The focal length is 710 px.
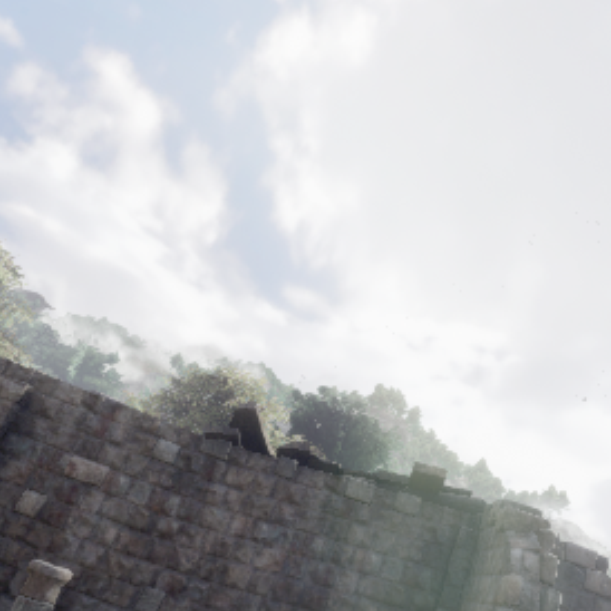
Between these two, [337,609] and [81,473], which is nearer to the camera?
[337,609]

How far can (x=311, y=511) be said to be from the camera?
14.3 m

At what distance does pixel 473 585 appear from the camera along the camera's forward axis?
1230cm

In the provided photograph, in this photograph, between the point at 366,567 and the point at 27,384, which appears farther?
the point at 27,384

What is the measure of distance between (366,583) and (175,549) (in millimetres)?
3610

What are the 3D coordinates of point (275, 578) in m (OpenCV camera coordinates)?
(-0.39, 5.07, 13.83)

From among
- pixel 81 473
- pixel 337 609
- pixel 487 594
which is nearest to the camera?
pixel 487 594

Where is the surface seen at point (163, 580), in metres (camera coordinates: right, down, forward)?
(-2.37, 4.98, 13.89)

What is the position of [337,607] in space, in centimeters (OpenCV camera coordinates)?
(75, 559, 1360)

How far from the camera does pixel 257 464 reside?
48.0ft

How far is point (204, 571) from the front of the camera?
13.9 metres

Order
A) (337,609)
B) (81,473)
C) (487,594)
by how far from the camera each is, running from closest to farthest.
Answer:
1. (487,594)
2. (337,609)
3. (81,473)

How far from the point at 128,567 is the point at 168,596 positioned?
2.97ft

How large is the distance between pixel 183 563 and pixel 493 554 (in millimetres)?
5841

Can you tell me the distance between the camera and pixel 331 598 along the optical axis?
44.8ft

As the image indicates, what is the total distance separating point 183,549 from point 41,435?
350 centimetres

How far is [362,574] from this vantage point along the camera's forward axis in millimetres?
13796

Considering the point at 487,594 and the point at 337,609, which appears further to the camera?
the point at 337,609

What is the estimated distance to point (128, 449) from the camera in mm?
14751

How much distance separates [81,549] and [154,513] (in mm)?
1336

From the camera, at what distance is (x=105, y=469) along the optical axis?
1449cm

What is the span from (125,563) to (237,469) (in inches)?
97.3

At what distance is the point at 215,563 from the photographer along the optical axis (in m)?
14.0
